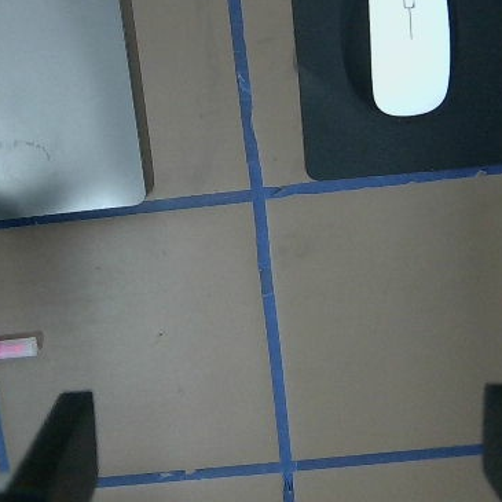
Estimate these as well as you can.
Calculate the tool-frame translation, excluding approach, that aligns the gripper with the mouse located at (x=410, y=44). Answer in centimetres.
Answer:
right 11.4 centimetres, then up 12.3 centimetres
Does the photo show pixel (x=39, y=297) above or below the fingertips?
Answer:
above
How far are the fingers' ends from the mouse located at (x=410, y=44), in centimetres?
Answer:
approx 36.3 centimetres
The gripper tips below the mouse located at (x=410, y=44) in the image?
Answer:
yes
